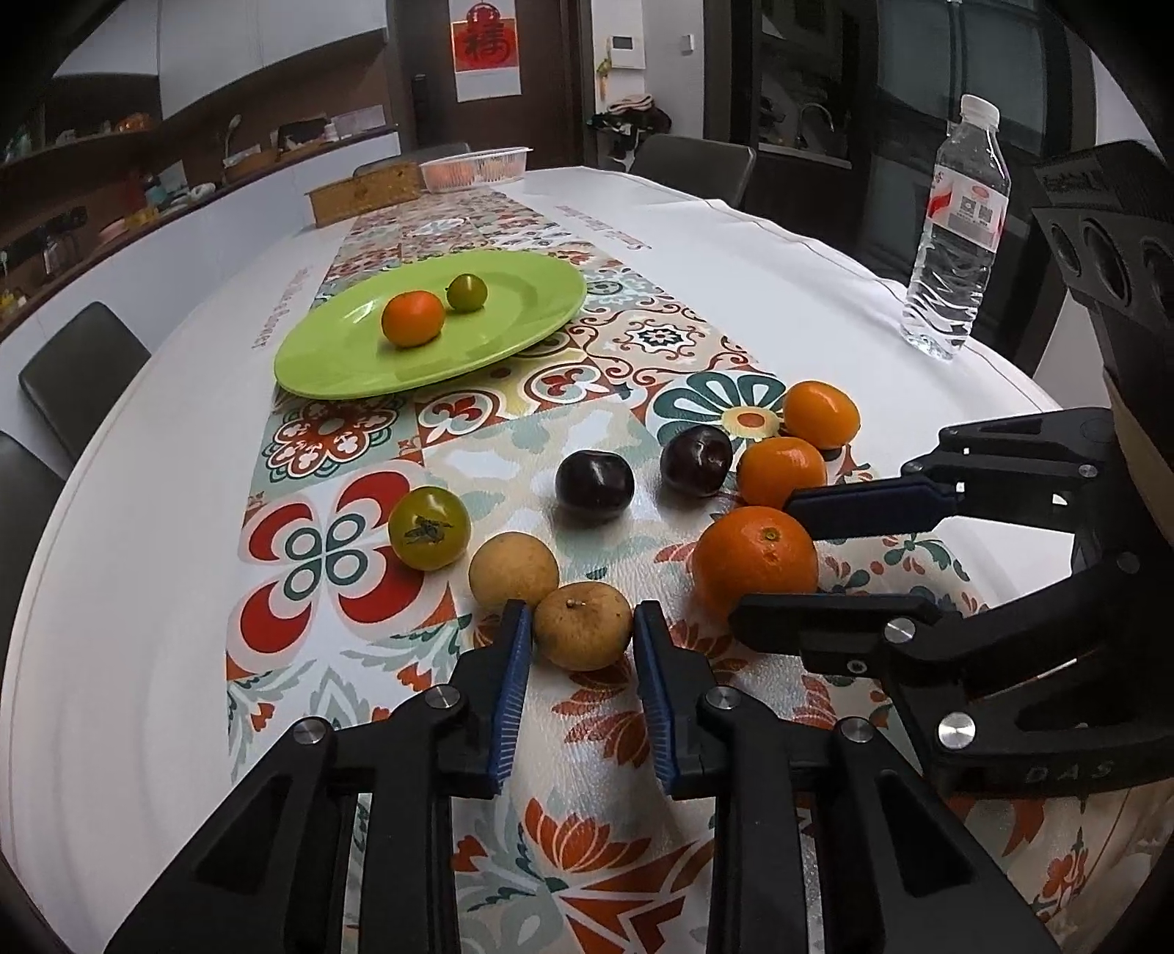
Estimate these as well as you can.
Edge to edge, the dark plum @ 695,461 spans 26 mm.
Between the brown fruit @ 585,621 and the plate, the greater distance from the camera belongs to the plate.
